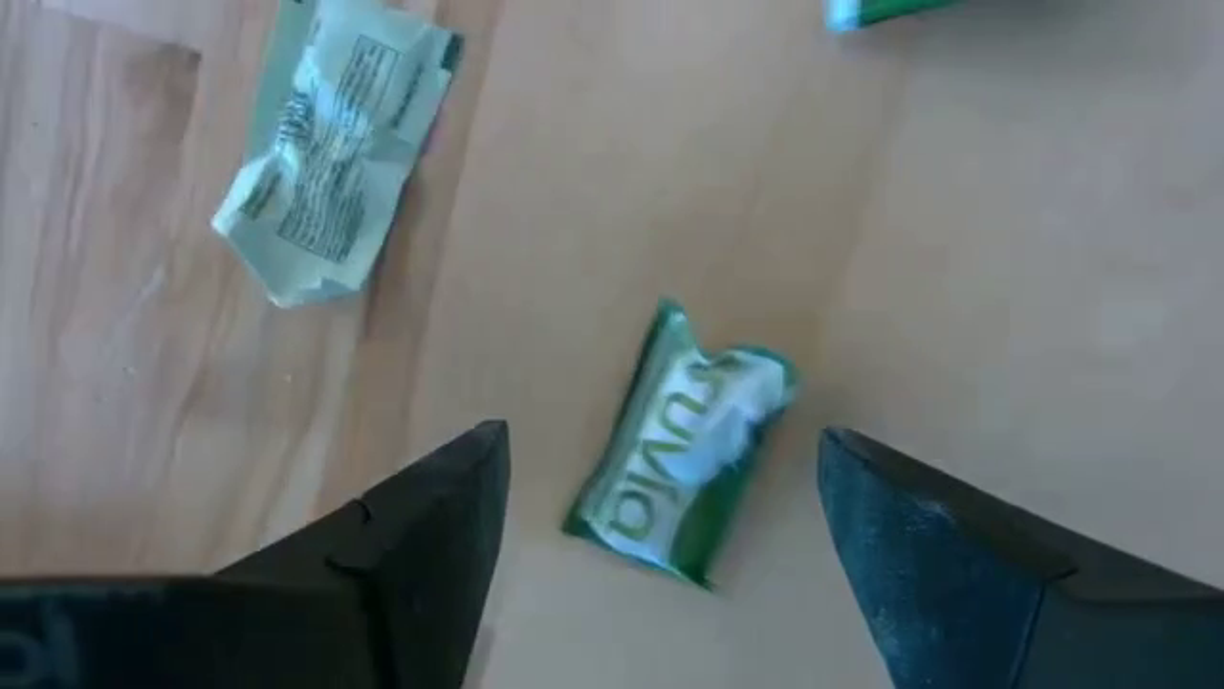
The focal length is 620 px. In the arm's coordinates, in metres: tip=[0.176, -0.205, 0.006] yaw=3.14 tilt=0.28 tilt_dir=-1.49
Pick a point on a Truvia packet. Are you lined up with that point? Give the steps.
Truvia packet: pixel (681, 469)
Spot straight below the gripper: (671, 447)
Offset right in the picture ≈ 0.002 m
Offset up in the picture ≈ -0.004 m
Picture right, in the arm's axes = (cos(yaw), sin(yaw)) = (cos(3.14), sin(3.14)) = (-1.000, 0.002)
Picture up, in the arm's axes = (-sin(yaw), cos(yaw)) = (-0.002, -1.000)
Move = offset right × picture right + offset up × picture up = 0.002 × (-1.000, 0.002) + (-0.004) × (-0.002, -1.000) = (-0.002, 0.004) m
Target = tip + move = (0.176, -0.205) + (-0.002, 0.004) = (0.174, -0.201) m
Length of the move = √((-0.002)² + 0.004²) = 0.004 m
Lined up (within 0.02 m)? 0.004 < 0.02, so yes
